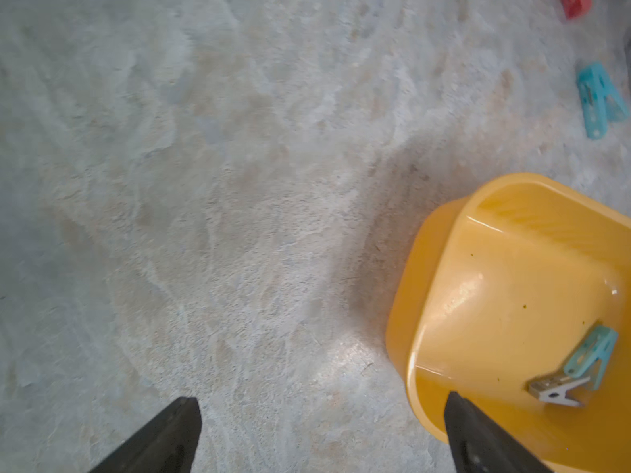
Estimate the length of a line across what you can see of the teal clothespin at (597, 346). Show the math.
True size ~ 4.8 cm
Edge pixels: (581, 377), (608, 328)
Size in the image = sqrt((608 - 581)**2 + (377 - 328)**2) = 56 px
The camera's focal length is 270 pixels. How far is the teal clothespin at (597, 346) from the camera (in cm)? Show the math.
Distance from the camera = focal length * true size / size in the image = 270 * 4.8 / 56 = 23.1 cm
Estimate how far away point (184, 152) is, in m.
0.18
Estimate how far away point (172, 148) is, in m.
0.18
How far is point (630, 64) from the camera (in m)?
0.24
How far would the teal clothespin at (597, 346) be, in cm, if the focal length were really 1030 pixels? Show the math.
Distance from the camera = focal length * true size / size in the image = 1030 * 4.8 / 56 = 88.3 cm
